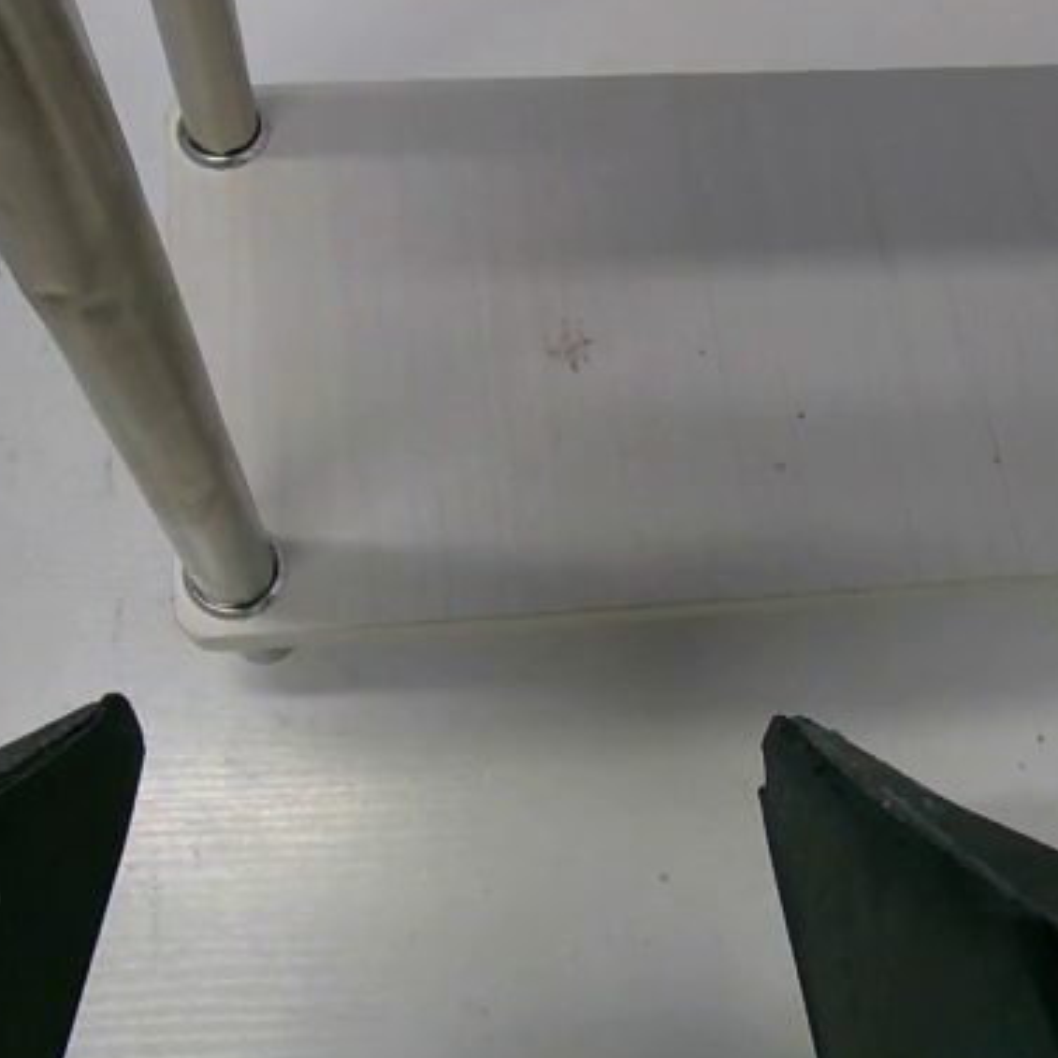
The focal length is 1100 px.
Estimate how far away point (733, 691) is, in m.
0.397
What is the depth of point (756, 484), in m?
0.350
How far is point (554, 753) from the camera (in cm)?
38.7
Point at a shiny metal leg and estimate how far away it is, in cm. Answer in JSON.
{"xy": [228, 119], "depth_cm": 35.5}
